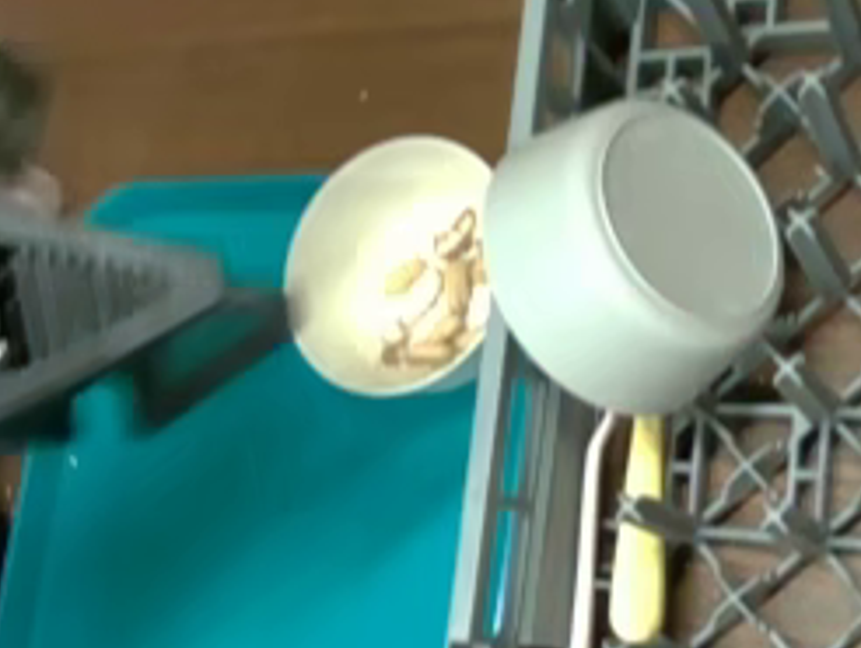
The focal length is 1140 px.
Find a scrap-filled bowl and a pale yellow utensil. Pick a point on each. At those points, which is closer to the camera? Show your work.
Scrap-filled bowl: pixel (383, 260), depth: about 55.2 cm
Pale yellow utensil: pixel (638, 551), depth: about 45.0 cm
Compare the depths: 45.0 < 55.2
Closer to the camera: pale yellow utensil
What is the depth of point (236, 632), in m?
0.560
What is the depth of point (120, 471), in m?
0.608
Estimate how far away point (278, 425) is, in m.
0.574
